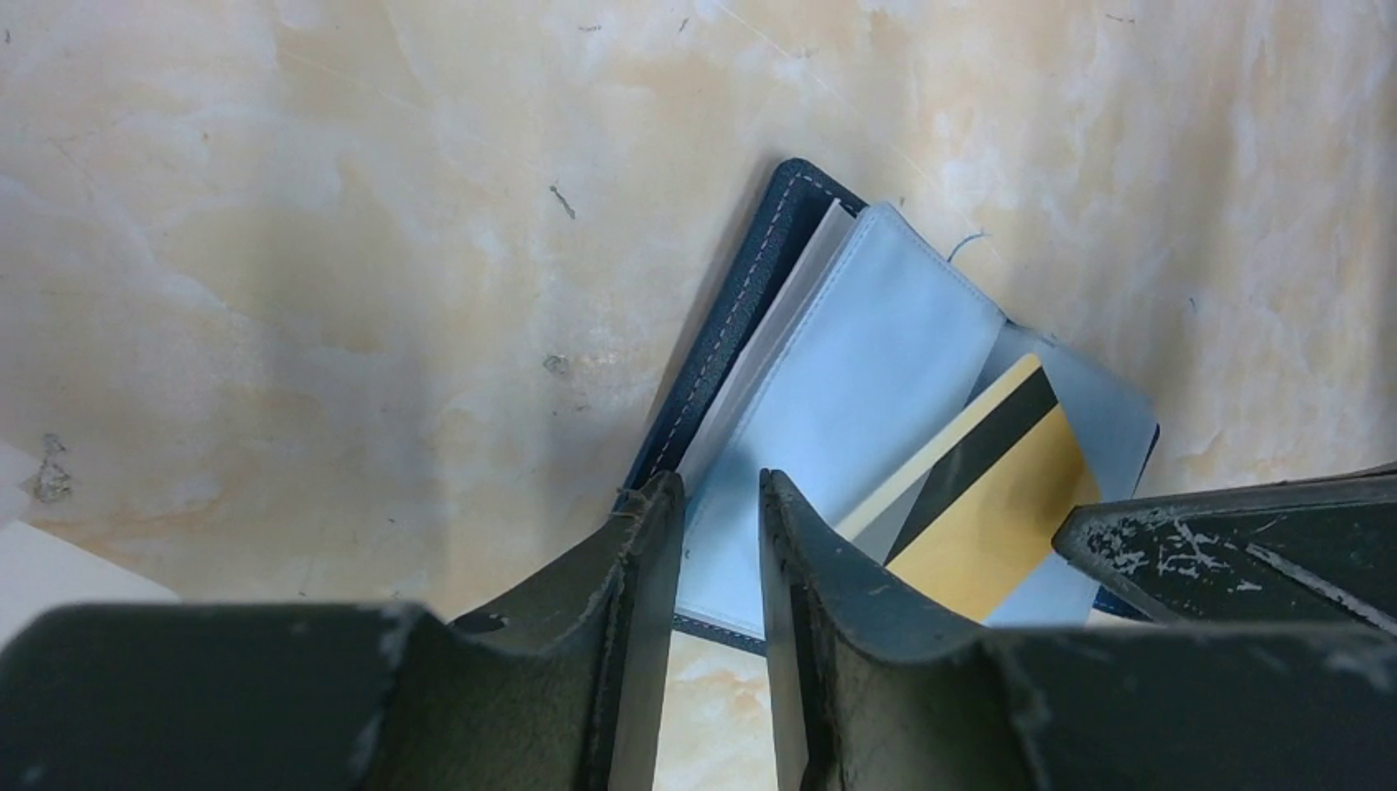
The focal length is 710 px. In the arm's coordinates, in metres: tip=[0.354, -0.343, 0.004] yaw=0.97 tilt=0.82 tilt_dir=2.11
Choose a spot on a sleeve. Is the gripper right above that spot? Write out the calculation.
Sleeve: pixel (890, 363)
Where the gripper would land: (710, 487)
Error right in the picture ≈ 0.039 m
Error up in the picture ≈ 0.026 m
Picture right, in the arm's axes = (cos(yaw), sin(yaw)) = (cos(0.97), sin(0.97)) = (0.565, 0.825)
Picture up, in the arm's axes = (-sin(yaw), cos(yaw)) = (-0.825, 0.565)
Move = error right * picture right + error up * picture up = 0.039 * (0.565, 0.825) + 0.026 * (-0.825, 0.565) = (0.001, 0.047) m
New position = tip + move = (0.354, -0.343) + (0.001, 0.047) = (0.355, -0.296) m
Distance to move = sqrt(0.001^2 + 0.047^2) = 0.047 m
Lined up (within 0.02 m)? 0.047 >= 0.02, so no
